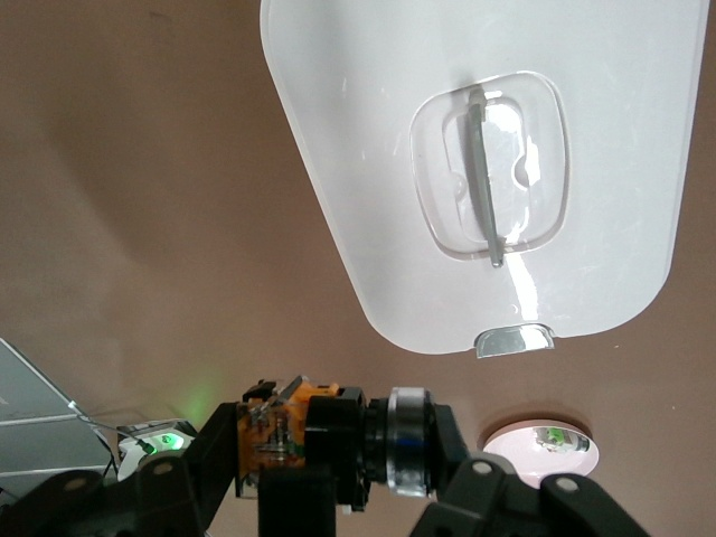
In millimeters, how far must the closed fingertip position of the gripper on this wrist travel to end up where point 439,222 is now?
190

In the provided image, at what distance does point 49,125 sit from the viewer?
18.19 inches

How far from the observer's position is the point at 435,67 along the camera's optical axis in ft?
0.820

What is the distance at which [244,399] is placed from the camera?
148 millimetres

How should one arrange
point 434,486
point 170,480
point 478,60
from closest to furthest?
point 170,480, point 434,486, point 478,60

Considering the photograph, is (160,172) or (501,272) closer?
(501,272)

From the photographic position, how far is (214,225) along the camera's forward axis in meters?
0.518

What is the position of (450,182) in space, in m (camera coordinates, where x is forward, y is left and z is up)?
(0.293, -0.060, 0.061)

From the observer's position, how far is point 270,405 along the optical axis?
0.141 meters

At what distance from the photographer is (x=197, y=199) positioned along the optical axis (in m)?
0.498

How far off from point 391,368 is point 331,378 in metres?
0.096

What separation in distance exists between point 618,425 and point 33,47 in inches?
34.67

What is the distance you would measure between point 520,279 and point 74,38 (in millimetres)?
459

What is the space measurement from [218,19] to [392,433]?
1.299 feet

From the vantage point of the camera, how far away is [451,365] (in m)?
0.619

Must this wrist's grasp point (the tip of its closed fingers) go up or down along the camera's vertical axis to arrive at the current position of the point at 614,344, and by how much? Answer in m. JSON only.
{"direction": "down", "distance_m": 0.031}

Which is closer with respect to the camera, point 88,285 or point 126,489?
point 126,489

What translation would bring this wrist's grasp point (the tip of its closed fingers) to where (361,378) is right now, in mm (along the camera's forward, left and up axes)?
(494, -11, -98)

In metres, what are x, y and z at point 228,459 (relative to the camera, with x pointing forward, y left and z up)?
(0.141, 0.043, -0.061)

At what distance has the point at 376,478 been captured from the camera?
136 millimetres

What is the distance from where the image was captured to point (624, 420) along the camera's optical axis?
65.3cm

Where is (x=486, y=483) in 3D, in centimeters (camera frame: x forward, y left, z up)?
(10.5, -3.0, -5.1)

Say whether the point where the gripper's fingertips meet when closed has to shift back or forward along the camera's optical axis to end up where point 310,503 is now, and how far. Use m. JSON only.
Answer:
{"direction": "back", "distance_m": 0.047}

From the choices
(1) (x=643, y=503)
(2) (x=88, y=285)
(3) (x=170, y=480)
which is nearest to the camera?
(3) (x=170, y=480)

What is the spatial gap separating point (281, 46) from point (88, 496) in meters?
0.238

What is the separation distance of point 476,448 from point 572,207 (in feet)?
1.850

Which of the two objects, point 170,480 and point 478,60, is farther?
point 478,60
